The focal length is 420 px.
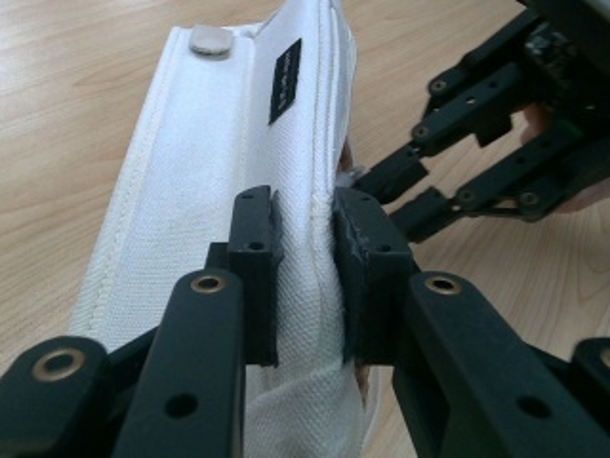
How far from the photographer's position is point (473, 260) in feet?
0.773

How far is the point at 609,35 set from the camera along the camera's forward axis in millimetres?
141

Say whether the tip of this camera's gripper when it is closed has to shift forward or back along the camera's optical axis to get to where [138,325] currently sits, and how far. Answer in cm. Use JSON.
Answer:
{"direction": "forward", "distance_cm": 4.6}

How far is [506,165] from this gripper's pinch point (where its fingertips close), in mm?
100

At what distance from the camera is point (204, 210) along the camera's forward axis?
18.8 centimetres

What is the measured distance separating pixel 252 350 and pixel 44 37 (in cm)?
25.9

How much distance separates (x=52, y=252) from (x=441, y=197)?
0.168 m

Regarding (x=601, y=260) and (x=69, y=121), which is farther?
(x=601, y=260)

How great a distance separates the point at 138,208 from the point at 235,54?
0.395 feet

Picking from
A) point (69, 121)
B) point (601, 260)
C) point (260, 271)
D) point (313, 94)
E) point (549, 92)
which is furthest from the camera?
point (601, 260)

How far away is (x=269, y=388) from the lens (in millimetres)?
97

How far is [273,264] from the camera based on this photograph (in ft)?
0.279

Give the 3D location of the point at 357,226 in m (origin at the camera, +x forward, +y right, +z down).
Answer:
(0.094, 0.012, -0.001)

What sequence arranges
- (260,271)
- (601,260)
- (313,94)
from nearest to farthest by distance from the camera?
(260,271)
(313,94)
(601,260)

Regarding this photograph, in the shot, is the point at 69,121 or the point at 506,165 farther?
the point at 69,121

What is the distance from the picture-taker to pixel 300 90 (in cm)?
15.2

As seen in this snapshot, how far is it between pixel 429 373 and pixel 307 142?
8.1cm

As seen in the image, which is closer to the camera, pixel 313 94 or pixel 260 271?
pixel 260 271

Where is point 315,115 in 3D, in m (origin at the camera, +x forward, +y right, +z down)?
(0.143, 0.003, -0.039)

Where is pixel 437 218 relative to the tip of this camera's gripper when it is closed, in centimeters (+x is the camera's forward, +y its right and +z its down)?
(7.0, 5.5, -0.7)

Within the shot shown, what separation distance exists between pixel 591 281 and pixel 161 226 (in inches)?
9.63

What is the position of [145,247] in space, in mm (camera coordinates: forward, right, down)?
(176, -69, 8)

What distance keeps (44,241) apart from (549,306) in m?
0.255

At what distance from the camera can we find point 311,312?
0.307ft

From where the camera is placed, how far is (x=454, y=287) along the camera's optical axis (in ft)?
0.253

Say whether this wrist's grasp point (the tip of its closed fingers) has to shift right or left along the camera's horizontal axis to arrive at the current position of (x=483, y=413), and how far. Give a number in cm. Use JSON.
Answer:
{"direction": "right", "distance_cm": 1.9}

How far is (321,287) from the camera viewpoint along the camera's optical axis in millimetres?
96
